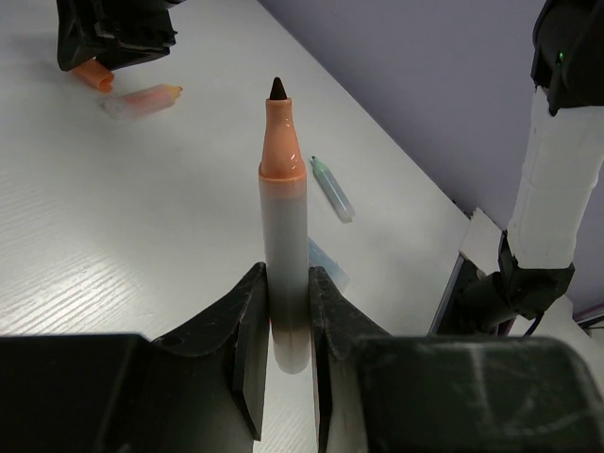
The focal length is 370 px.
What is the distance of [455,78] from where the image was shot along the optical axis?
664 millimetres

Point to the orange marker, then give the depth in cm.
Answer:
(283, 226), 11.1 cm

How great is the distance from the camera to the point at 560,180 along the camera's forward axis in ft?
1.09

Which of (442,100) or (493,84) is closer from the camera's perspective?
(493,84)

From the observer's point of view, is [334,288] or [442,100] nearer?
[334,288]

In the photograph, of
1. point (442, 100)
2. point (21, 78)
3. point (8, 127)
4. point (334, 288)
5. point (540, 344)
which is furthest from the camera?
point (442, 100)

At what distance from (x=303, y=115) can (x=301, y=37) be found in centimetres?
29.9

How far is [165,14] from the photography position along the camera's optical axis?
13.40 inches

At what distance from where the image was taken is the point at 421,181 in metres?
0.68

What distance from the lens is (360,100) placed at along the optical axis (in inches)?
30.17

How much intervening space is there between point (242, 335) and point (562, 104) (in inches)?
12.48

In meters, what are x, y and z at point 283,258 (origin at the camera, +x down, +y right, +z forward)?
(0.008, -0.007, 0.117)

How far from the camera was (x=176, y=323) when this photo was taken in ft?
0.96

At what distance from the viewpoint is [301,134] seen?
1.783ft

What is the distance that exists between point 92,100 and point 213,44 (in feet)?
0.81

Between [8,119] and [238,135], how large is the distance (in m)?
0.23

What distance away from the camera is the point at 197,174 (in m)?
0.39

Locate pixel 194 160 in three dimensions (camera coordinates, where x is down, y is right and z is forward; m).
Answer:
(-0.076, -0.118, 0.398)
